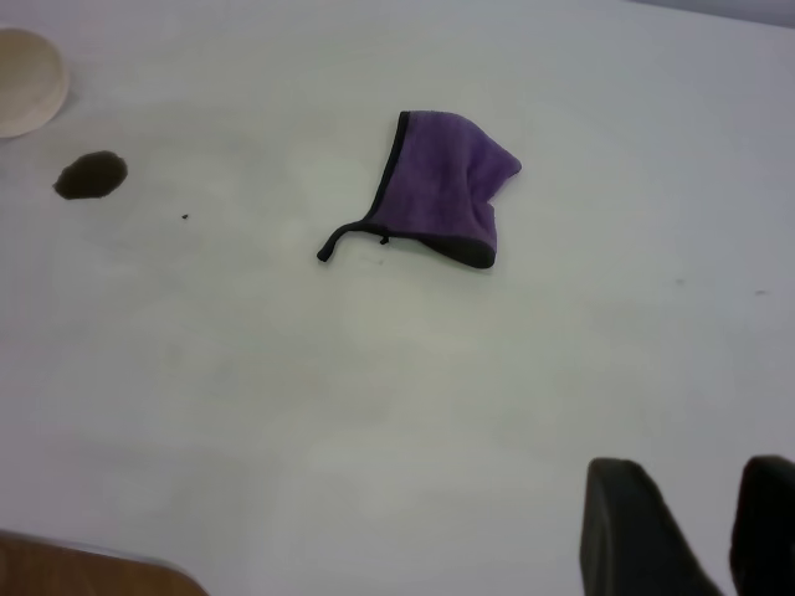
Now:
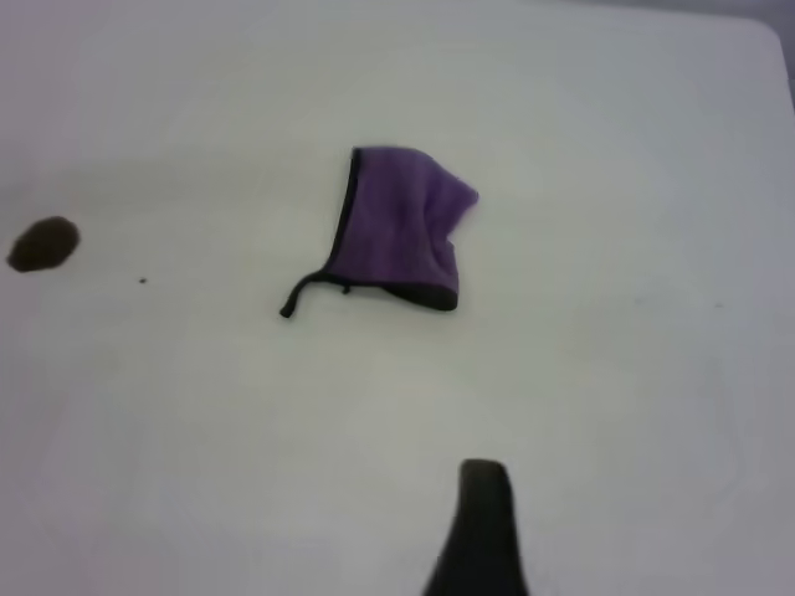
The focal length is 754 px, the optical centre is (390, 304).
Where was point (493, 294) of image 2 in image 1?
[530, 258]
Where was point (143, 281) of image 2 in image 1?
[185, 217]
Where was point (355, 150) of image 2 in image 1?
[404, 114]
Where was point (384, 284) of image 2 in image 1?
[423, 237]
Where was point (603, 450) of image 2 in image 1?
[634, 413]
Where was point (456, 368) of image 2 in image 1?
[489, 323]
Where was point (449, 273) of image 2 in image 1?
[488, 232]
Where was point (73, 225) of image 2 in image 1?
[121, 160]
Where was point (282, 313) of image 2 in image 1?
[319, 256]
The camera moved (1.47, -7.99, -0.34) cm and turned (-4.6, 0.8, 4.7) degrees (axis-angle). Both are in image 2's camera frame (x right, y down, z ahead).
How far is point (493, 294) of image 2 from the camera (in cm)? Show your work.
Same point in image 1: (530, 258)
Lens distortion: small
Corrected for the turn = (530, 258) rotated by (4.6, -0.8, -4.7) degrees = (514, 186)
Shift in y = 186 - 294 = -108 px
Pixels from centre = 186 - 304 = -118 px
Depth = (focal length × move down - pixels from centre × move ahead) / shift = (754 × (-7.99) - (-118) × (-0.34)) / (-108) = (-6024.46 - 40.12) / (-108) = -6064.58 / (-108) = 56.2 cm
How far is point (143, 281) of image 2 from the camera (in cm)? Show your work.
Same point in image 1: (185, 217)
Lens distortion: small
Corrected for the turn = (185, 217) rotated by (4.6, -0.8, -4.7) degrees = (162, 172)
Shift in y = 172 - 281 = -109 px
Pixels from centre = 172 - 304 = -132 px
Depth = (focal length × move down - pixels from centre × move ahead) / shift = (754 × (-7.99) - (-132) × (-0.34)) / (-109) = (-6024.46 - 44.88) / (-109) = -6069.34 / (-109) = 55.7 cm
